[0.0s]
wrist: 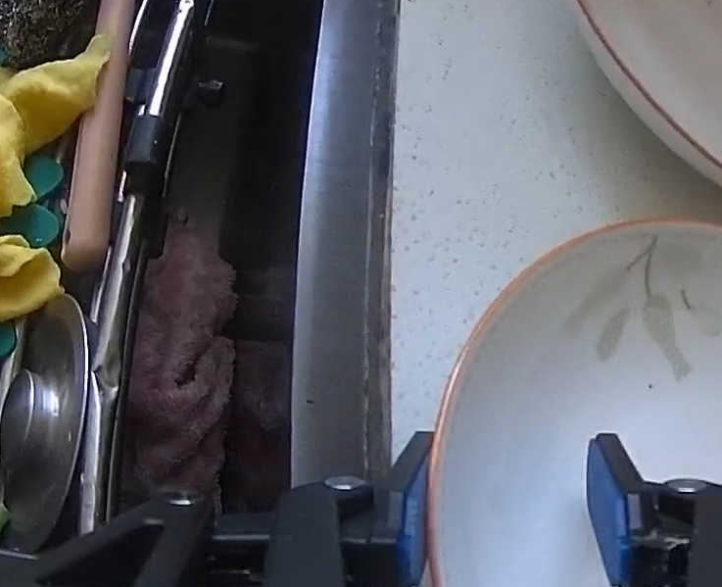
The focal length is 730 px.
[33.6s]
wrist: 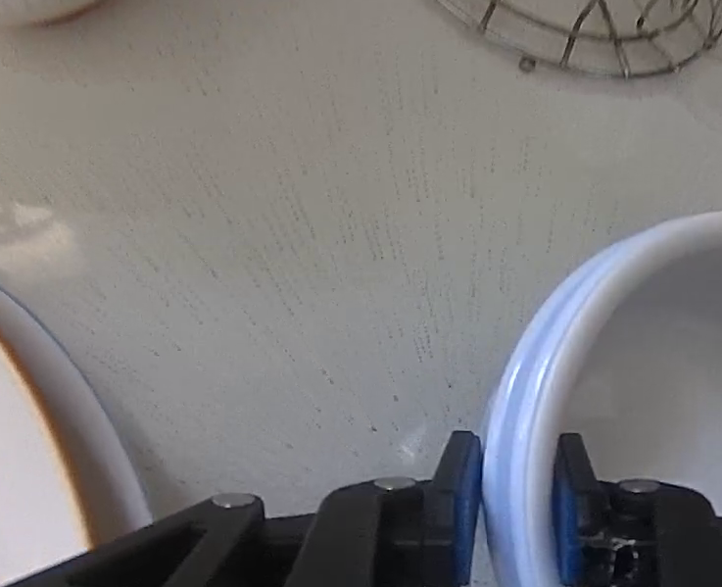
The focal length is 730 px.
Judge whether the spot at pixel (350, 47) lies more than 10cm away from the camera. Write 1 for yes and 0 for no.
1
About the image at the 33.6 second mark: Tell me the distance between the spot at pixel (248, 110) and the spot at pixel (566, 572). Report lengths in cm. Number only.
19.7
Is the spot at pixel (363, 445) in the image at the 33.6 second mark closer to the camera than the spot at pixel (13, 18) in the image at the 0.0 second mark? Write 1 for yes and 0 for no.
1
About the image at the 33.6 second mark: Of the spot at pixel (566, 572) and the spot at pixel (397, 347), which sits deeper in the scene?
spot at pixel (397, 347)
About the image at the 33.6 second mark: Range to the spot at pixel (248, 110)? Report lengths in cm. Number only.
25.4
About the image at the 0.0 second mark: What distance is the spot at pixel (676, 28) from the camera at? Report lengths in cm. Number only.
26.9
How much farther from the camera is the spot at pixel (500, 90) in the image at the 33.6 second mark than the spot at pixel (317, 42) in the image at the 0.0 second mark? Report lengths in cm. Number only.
4.4
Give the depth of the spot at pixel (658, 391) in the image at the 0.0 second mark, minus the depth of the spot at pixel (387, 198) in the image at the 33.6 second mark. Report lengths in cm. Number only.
-5.1
